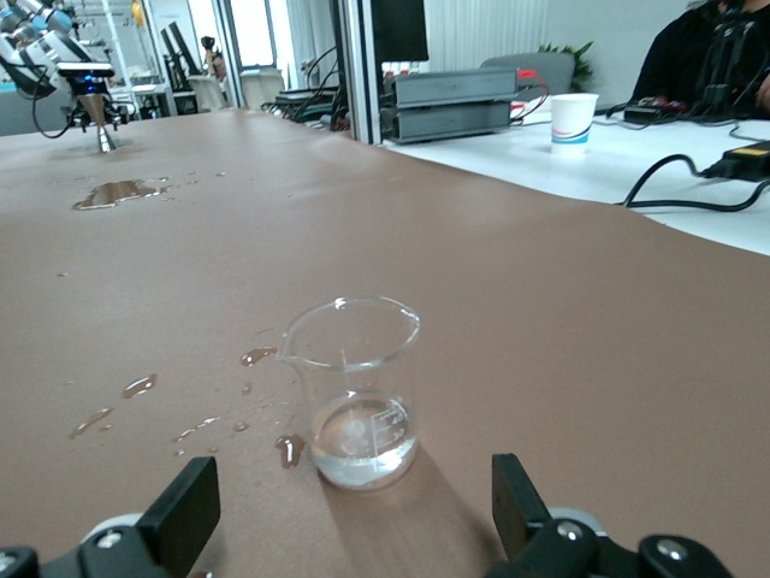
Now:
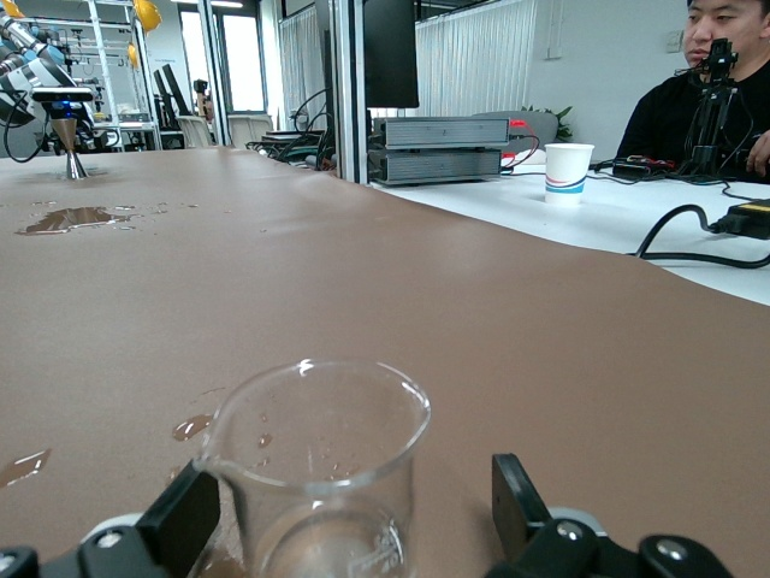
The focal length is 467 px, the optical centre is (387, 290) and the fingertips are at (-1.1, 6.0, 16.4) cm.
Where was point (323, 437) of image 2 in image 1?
[352, 351]
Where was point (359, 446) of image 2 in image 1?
[375, 352]
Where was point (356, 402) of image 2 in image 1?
[373, 327]
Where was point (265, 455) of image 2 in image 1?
[317, 357]
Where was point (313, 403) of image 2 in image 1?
[344, 330]
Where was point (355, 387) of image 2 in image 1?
[372, 316]
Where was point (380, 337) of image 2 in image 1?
[396, 285]
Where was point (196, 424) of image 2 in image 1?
[255, 356]
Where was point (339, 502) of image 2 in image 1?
[365, 394]
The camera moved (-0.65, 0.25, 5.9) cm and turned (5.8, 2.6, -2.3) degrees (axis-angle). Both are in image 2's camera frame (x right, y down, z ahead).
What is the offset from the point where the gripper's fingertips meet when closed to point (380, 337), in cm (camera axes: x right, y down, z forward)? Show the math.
Match in image 1: (396, 285)
Lens distortion: small
Without the rotation = (396, 285) rotated by (-5.8, -2.6, 2.3) degrees = (374, 332)
Disparity in x = 374 − 380 = -6 px, too small to triangulate
Estimated depth ≈ 27.7 cm
Right of the camera = (x − centre x) × depth ÷ focal length = (380 − 387) × 27.7 ÷ 467 = -0.4 cm
Down from the camera = (y − centre y) × depth ÷ focal length = (337 − 290) × 27.7 ÷ 467 = 2.8 cm
From the fingertips = (right, down, depth) − fingertips = (-0.4, 2.8, 27.7) − (-1.1, 6.0, 16.4) = (0.7, -3.2, 11.3) cm
Between the fingers? no
